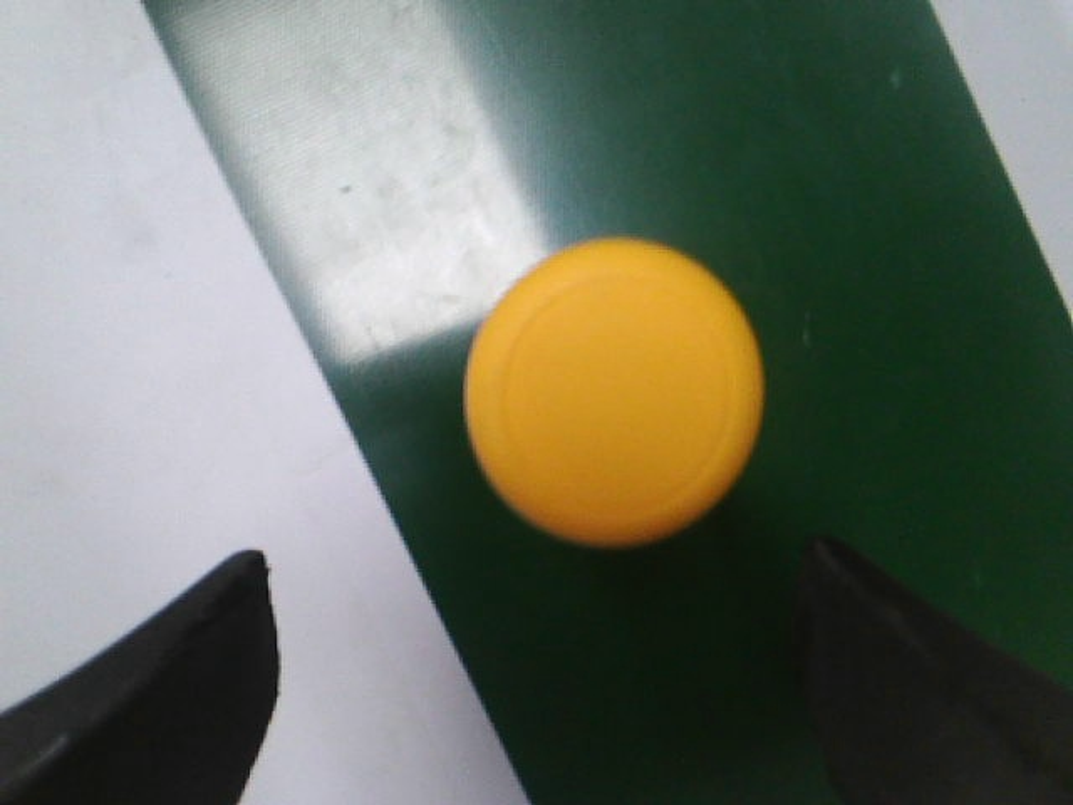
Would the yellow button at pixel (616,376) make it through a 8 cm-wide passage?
Yes
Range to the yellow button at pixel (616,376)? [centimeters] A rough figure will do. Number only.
10
